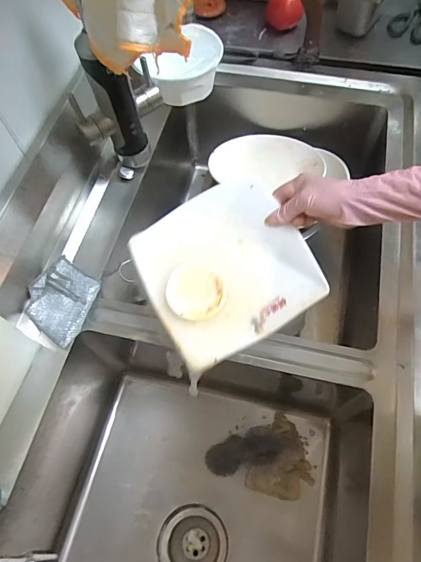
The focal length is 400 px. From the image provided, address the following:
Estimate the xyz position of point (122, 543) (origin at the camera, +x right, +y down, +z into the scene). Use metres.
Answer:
(-0.144, 0.433, 0.684)

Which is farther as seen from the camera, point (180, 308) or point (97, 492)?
point (97, 492)

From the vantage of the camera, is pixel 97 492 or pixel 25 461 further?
pixel 97 492

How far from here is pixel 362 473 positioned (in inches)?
26.45

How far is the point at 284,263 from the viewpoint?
0.501 m

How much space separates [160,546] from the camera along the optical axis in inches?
25.25

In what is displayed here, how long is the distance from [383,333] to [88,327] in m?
0.487

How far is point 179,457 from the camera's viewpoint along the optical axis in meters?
0.745

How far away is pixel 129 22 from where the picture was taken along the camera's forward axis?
397mm

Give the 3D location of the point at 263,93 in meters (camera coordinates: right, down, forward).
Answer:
(0.107, -0.376, 0.787)

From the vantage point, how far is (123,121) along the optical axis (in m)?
0.622

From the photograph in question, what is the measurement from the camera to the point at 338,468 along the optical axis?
69.3 centimetres

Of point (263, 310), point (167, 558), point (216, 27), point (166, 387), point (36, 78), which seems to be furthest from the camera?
point (216, 27)

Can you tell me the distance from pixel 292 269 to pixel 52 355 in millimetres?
361

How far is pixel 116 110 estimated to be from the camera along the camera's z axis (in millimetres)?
603

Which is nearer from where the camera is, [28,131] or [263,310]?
[263,310]

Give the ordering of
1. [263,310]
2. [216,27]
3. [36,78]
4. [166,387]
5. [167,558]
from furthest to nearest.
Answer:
[216,27] > [166,387] > [167,558] > [36,78] > [263,310]

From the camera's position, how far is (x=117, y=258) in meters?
0.690

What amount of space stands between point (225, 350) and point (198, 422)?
34.9 centimetres

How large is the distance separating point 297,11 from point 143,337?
73.4 centimetres

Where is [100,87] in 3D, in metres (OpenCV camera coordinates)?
(-0.157, -0.277, 0.573)

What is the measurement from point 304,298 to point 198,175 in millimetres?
626

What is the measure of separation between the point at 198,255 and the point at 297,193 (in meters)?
0.148
